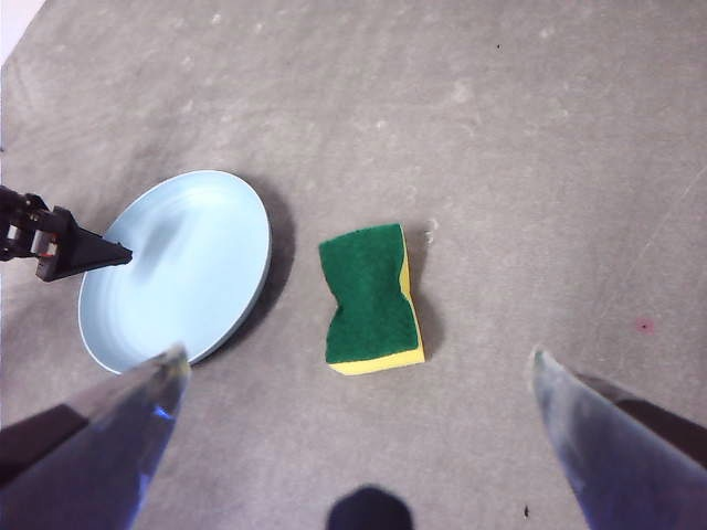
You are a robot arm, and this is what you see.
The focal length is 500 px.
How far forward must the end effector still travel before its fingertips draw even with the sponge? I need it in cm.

19.3

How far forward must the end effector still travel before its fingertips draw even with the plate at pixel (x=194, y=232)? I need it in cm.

35.2

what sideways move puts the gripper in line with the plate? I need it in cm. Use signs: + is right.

-16.0

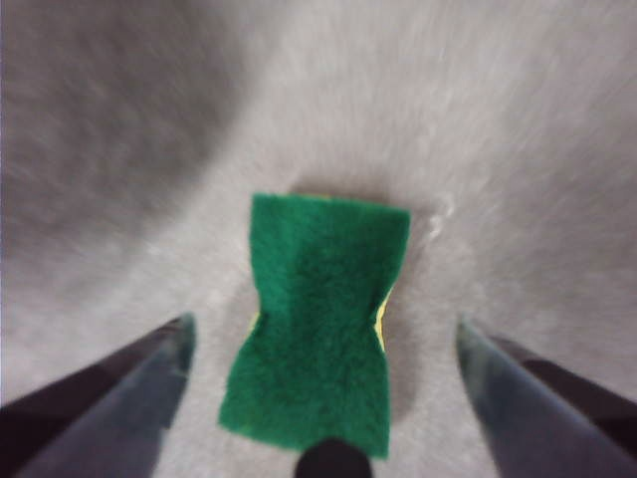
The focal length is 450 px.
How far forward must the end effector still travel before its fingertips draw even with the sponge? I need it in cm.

3.9

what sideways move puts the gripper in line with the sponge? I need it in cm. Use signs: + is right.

-0.8

